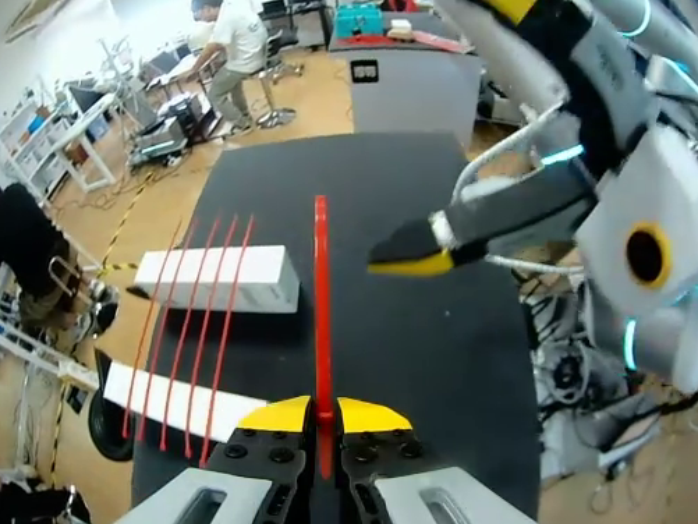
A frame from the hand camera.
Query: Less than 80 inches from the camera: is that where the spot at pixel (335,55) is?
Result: Yes.
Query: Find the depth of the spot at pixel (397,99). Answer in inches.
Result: 62.7 inches.
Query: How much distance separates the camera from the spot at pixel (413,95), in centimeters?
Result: 155.3 centimeters.
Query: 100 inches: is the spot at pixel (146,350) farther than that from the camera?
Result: No.
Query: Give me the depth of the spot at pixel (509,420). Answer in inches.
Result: 14.0 inches.
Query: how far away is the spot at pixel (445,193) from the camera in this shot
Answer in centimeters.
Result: 61.9 centimeters.
